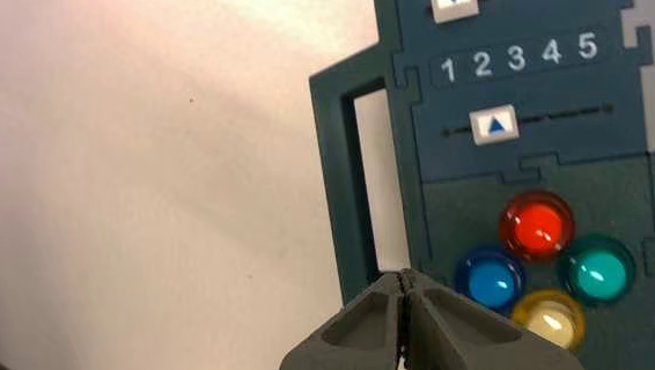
In three-dimensional space, how far apart are the red button at (537, 226) and the bottom slider at (495, 124)? Give it in cm.

4.8

What's the length of the vector from pixel (480, 350) to pixel (79, 283)? Give it in cm.

38.8

How much distance separates the camera from the bottom slider at (495, 124)? Give it in cm.

20.3

Can you tell how far the red button at (537, 226) is from the camera? Give it in cm.

20.7

Let me know the depth of pixel (79, 283). Give it in cm.

39.9

